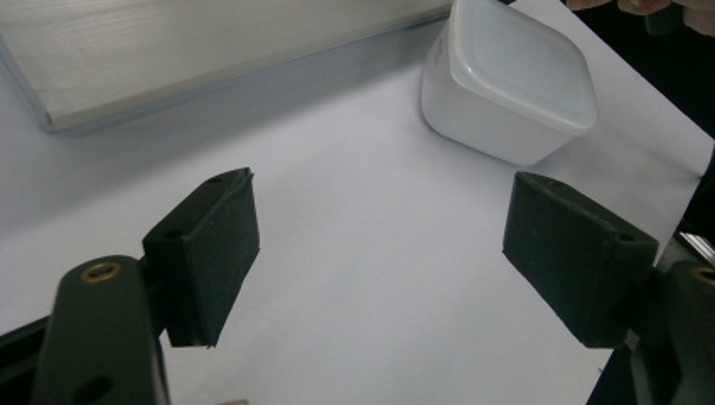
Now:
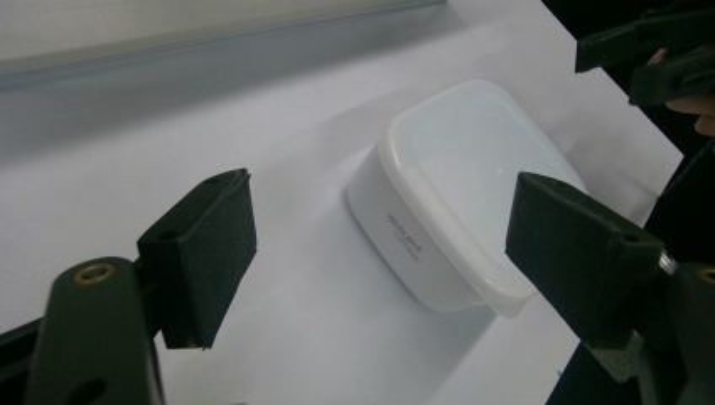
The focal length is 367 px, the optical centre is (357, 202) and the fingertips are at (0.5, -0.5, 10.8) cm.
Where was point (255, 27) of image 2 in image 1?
[296, 54]
